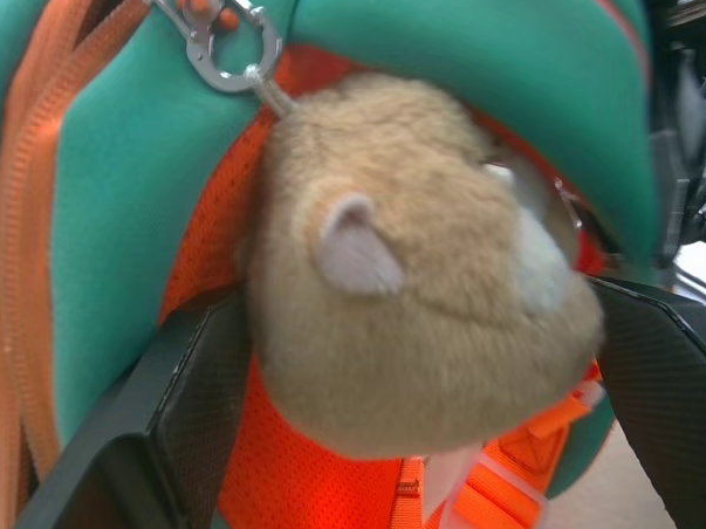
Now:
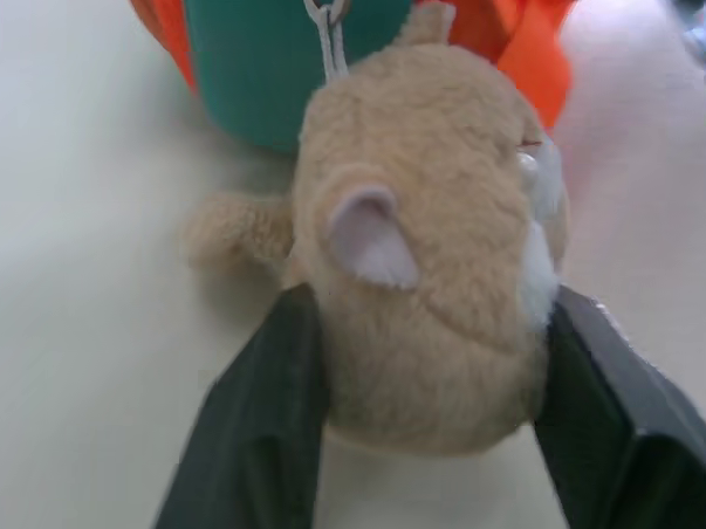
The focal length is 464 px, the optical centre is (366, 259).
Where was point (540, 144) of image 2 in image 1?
moved
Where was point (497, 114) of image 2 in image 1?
moved
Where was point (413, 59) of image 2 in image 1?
moved
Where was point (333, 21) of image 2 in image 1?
moved
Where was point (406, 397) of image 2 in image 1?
moved
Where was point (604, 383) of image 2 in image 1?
on the gripper
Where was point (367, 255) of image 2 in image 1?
moved
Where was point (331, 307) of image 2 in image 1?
moved
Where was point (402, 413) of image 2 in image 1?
moved
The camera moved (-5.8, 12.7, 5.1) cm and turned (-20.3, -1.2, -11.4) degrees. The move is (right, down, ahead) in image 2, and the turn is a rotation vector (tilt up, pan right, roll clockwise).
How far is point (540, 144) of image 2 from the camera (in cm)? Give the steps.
Same point in image 1: it moved, so can't triangulate
Depth by eye ~ 9.2 cm
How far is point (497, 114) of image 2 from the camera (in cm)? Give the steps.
Same point in image 1: it moved, so can't triangulate
Depth by eye ~ 8.5 cm
